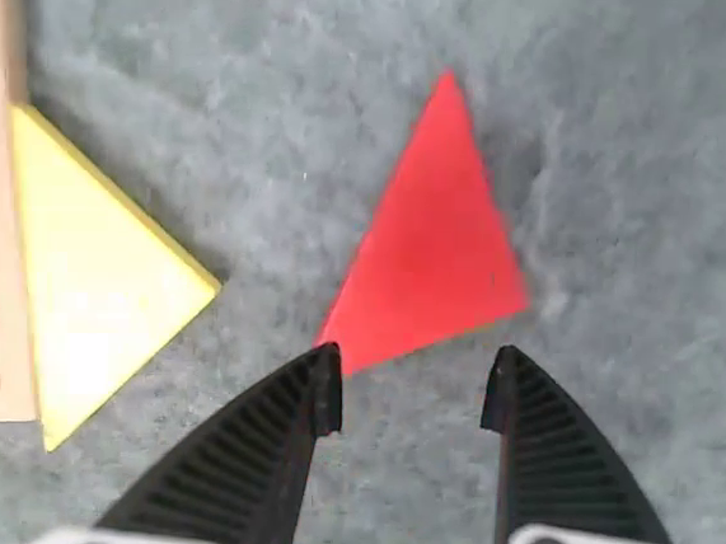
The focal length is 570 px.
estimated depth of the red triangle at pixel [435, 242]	6.4 in
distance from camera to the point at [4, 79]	5.8 in
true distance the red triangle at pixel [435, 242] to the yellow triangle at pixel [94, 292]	3.7 in
